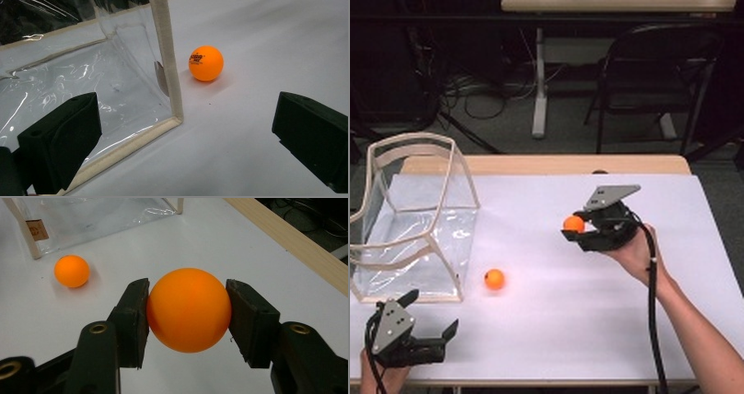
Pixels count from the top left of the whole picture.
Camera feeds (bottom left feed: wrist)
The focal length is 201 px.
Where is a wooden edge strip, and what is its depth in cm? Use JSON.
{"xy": [294, 237], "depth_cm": 37.8}
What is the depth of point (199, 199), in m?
0.397
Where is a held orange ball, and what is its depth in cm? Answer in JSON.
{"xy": [189, 309], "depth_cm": 8.2}
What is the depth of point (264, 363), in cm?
7.8
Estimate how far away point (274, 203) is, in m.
1.543
